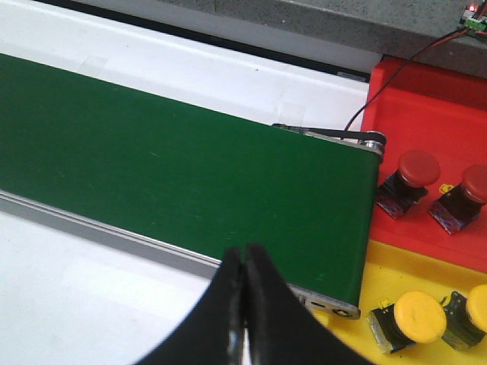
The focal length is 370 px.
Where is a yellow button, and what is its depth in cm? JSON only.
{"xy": [420, 317], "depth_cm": 28.0}
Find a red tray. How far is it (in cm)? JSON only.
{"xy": [431, 110], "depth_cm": 47.9}
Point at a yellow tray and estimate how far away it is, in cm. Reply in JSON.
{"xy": [396, 270], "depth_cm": 37.1}
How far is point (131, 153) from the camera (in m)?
0.357
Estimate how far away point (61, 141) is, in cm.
36.3
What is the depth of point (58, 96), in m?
0.390
